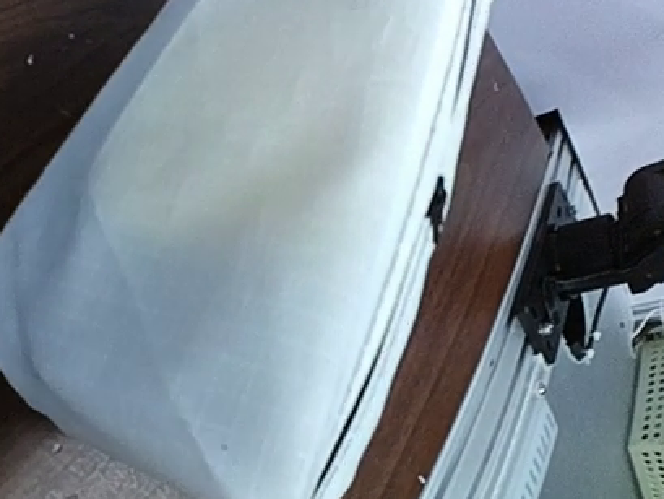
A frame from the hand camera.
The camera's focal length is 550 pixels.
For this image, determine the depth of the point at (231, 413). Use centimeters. Estimated at 8 centimeters.
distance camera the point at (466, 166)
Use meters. The camera is 0.40 meters from the point at (466, 166).
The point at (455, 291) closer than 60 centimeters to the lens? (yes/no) Yes
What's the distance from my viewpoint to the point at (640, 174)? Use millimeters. 395 millimeters.
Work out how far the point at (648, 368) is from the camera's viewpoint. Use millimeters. Estimated at 635 millimeters.
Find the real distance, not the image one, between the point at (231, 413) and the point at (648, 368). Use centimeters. It comes to 72 centimeters.
